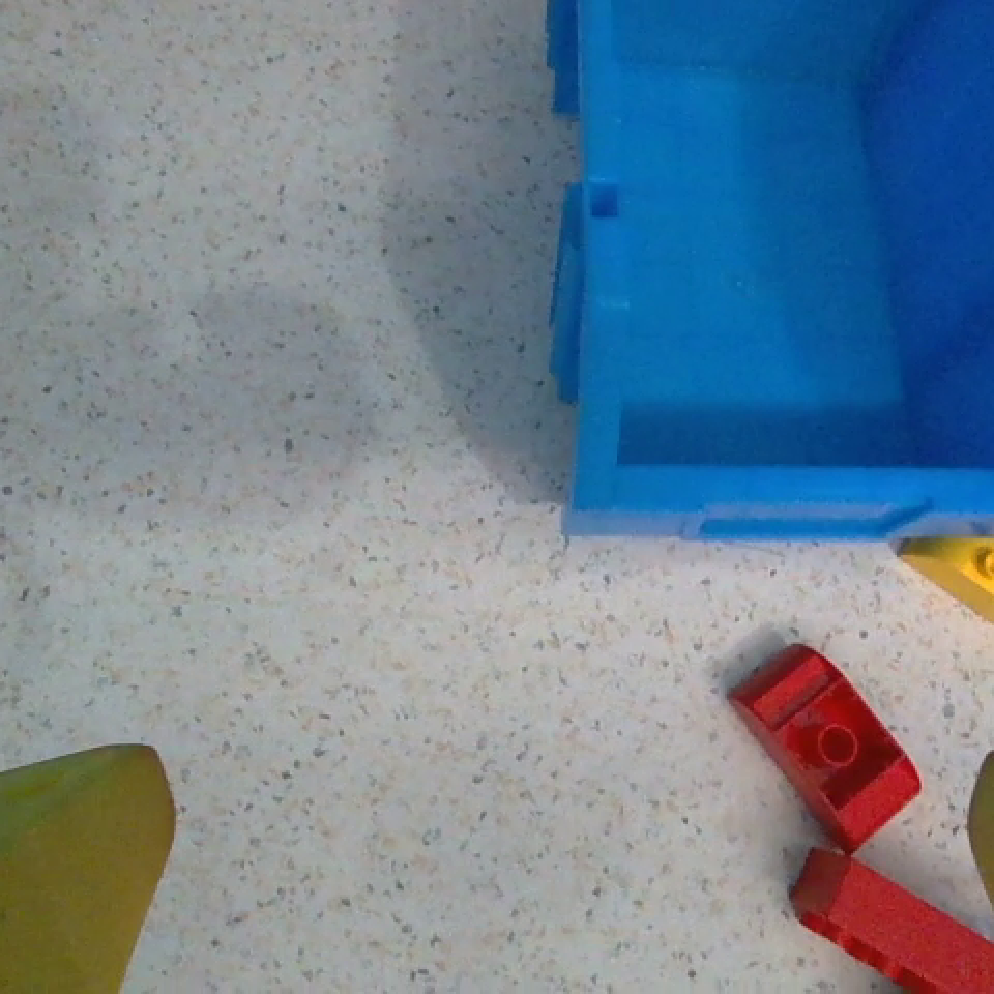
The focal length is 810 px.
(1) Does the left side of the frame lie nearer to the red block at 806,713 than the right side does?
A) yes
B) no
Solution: B)
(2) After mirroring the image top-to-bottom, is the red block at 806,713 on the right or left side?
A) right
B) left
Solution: A)
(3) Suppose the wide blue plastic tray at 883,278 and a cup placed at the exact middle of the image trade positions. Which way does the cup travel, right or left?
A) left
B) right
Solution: B)
